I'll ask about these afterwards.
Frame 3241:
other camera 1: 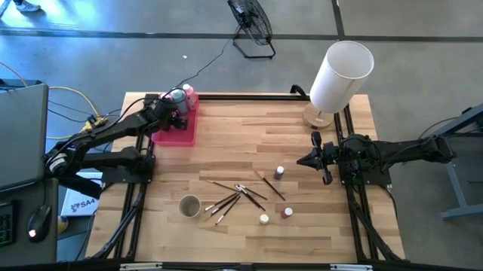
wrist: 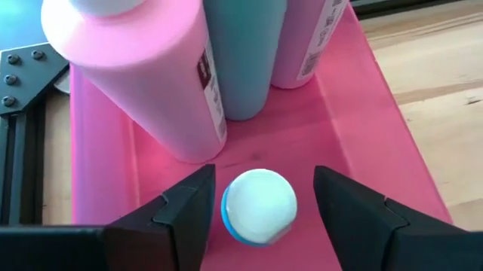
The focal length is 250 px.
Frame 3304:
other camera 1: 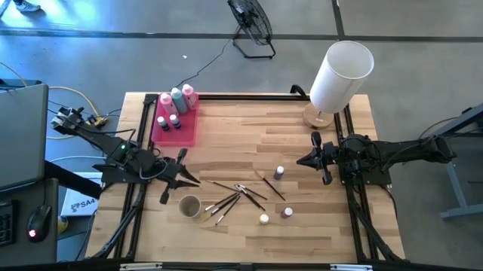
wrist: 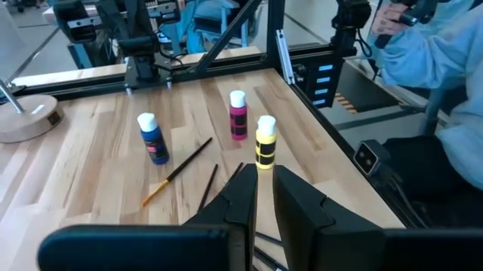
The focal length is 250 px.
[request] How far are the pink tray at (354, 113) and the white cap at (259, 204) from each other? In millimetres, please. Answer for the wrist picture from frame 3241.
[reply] 130 millimeters
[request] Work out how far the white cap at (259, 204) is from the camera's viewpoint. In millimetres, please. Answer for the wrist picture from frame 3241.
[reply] 86 millimeters
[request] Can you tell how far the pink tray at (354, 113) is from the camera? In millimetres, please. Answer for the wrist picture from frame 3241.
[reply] 181 millimeters
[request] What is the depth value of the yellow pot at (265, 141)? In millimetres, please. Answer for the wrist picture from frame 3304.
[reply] 391 millimeters
